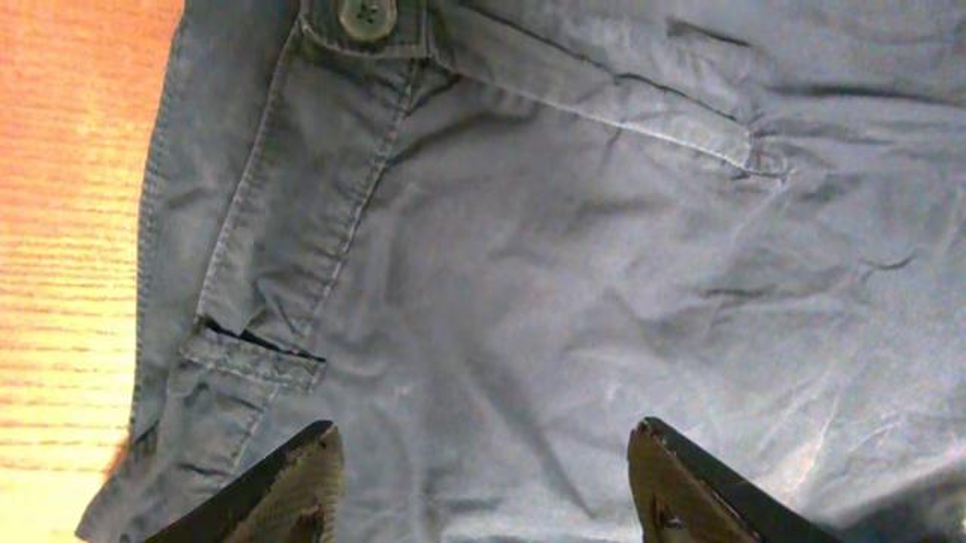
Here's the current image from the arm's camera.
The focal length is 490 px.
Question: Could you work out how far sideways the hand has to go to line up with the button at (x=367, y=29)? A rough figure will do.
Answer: The off-center distance of the button at (x=367, y=29) from the gripper centerline is 0.04 meters left.

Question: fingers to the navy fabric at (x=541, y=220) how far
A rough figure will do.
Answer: Measured from the fingertips, the navy fabric is 0.11 meters away.

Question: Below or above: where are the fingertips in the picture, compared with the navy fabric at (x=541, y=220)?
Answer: The fingertips appear below the navy fabric at (x=541, y=220) in the picture.

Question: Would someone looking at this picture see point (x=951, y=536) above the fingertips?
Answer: No.

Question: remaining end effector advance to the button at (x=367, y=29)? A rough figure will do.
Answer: The button at (x=367, y=29) lies ahead of the gripper tips, along the gripper axis, by 0.11 meters.

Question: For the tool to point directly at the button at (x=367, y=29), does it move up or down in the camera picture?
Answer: For the jaws to point directly at the button at (x=367, y=29), the camera frame direction is up.

